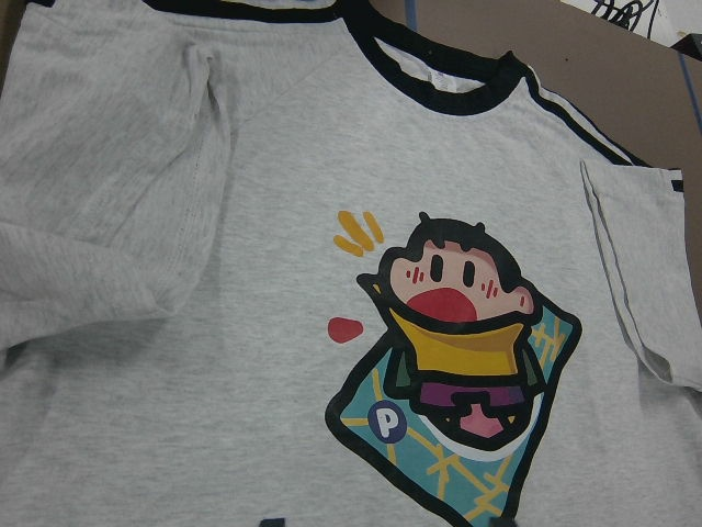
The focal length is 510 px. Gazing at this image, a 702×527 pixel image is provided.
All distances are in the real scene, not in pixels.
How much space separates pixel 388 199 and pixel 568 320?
0.173 metres

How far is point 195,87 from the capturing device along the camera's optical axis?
1.037 feet

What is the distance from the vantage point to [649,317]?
1.427 feet

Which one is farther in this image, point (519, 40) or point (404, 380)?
point (519, 40)

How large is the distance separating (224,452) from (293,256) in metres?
0.117

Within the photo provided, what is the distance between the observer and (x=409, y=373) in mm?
321

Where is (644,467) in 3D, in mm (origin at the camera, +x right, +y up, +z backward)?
(222, -152, -385)

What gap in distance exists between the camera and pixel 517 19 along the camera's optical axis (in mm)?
492

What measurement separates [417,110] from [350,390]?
0.724ft

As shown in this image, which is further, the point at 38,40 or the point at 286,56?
the point at 286,56

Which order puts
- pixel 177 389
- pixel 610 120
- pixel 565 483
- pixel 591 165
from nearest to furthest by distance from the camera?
pixel 177 389, pixel 565 483, pixel 591 165, pixel 610 120

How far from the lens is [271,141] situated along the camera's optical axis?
329mm

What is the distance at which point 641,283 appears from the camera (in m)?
0.446

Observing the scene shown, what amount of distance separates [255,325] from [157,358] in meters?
0.054

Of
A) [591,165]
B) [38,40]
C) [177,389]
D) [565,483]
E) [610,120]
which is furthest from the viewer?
[610,120]

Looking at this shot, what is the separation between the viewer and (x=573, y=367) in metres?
0.384

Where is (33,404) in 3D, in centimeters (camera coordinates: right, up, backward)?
(-14.4, -6.3, -23.1)

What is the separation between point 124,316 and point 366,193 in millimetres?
179

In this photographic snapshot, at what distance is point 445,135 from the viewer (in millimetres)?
399

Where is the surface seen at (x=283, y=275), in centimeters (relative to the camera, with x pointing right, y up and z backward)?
(-4.1, -0.5, -30.4)

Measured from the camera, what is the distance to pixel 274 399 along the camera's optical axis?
0.280 metres

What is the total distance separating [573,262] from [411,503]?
0.780ft

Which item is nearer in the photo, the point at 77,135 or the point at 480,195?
the point at 77,135
